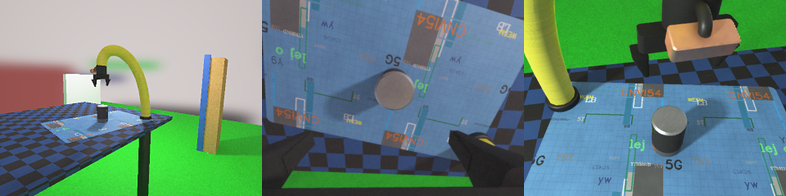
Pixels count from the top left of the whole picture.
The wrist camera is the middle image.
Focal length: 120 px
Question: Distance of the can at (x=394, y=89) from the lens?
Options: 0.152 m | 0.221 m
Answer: 0.221 m

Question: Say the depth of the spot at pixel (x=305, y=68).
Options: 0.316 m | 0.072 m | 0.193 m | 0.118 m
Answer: 0.316 m

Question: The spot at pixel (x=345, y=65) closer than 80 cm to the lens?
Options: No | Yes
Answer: Yes

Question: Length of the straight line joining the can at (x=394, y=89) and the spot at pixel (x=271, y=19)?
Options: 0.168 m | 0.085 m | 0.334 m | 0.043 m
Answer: 0.334 m

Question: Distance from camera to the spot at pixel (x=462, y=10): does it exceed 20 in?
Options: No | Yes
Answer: No

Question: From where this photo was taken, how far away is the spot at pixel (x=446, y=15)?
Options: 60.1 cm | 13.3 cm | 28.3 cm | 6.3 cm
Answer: 28.3 cm

